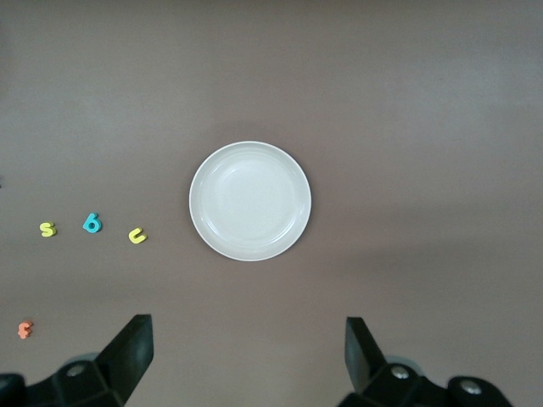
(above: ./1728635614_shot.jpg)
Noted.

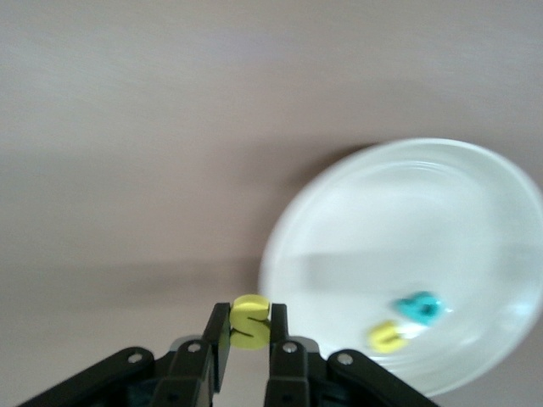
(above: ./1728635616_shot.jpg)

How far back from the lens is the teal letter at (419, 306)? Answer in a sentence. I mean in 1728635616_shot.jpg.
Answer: The teal letter at (419, 306) sits about 9.8 inches away.
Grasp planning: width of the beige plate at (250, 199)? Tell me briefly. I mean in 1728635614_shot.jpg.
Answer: Approximately 7.9 inches.
